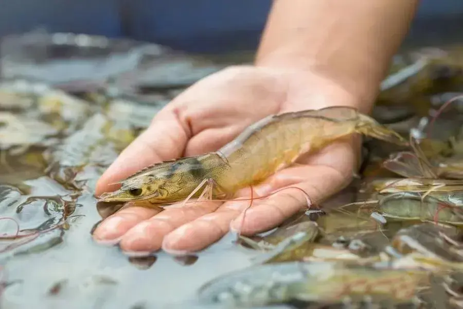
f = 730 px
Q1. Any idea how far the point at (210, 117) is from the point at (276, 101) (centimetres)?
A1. 4.5

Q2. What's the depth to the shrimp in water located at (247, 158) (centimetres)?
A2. 37.2

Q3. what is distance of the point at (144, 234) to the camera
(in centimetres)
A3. 31.5

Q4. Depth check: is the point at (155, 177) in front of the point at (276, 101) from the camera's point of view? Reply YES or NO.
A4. YES

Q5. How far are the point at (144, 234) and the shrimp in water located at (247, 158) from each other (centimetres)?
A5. 8.0

